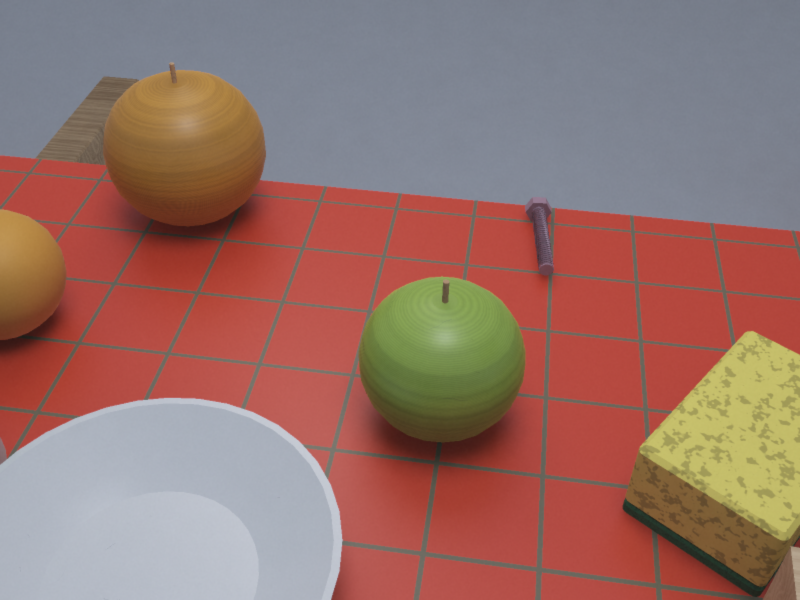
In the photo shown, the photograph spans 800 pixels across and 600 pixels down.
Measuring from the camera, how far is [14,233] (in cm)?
40.0

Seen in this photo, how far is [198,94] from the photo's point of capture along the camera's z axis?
45.0cm

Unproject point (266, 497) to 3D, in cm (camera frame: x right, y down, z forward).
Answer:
(-5.1, 7.6, 34.7)

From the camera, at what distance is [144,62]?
8.421ft

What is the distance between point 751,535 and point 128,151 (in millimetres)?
327

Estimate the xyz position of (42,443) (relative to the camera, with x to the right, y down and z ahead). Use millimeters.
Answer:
(-138, 55, 349)

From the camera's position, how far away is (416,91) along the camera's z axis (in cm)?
245.7

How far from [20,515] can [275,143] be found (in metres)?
1.979

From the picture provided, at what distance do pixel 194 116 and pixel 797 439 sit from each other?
0.306 m

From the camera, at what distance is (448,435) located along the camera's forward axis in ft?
1.171

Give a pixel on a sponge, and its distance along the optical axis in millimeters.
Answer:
[728, 466], 326 millimeters

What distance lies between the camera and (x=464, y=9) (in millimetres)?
2859

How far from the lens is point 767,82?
2517mm

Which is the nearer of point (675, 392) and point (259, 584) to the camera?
point (259, 584)

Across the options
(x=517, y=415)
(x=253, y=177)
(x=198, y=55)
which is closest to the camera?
(x=517, y=415)

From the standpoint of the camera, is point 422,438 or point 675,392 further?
point 675,392

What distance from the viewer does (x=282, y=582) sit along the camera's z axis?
0.321m

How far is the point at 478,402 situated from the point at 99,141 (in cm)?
174.0
